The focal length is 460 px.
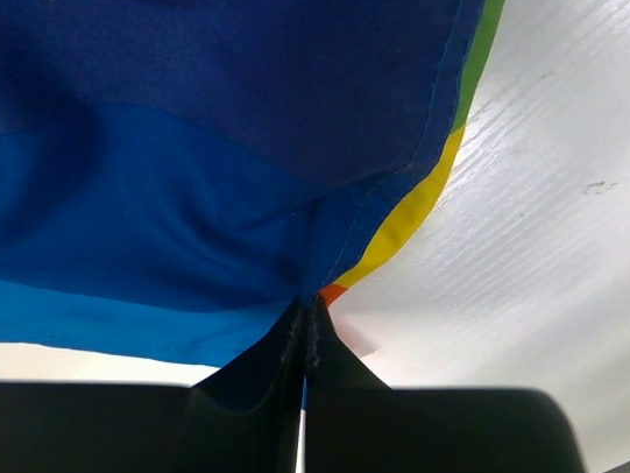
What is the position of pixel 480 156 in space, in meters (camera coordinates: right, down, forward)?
(0.043, -0.020, 0.115)

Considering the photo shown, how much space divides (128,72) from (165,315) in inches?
2.92

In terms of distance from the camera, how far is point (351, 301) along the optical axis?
145 mm

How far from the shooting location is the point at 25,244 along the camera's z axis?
5.16 inches

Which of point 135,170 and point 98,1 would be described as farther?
point 135,170

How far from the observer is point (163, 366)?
17.1 centimetres

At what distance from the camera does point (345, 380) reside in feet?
0.256

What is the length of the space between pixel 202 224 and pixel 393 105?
5.9cm

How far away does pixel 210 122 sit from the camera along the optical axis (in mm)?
111

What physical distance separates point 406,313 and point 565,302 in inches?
1.97

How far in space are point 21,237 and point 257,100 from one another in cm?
8.2

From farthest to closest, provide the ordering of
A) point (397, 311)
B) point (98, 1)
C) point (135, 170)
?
point (397, 311) → point (135, 170) → point (98, 1)

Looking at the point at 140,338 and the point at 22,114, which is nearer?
the point at 22,114

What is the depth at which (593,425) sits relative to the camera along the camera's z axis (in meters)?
0.171

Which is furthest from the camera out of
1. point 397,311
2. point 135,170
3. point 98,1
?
point 397,311

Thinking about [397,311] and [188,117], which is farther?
[397,311]

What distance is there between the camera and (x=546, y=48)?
100 millimetres

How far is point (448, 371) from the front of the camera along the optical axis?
0.523 ft

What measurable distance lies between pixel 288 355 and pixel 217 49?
0.068 metres

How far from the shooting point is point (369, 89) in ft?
0.334

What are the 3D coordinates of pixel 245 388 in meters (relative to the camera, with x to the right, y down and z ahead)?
(-0.012, 0.025, 0.074)

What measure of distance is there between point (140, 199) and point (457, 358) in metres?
0.116

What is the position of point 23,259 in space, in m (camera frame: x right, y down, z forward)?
(-0.087, 0.007, 0.134)
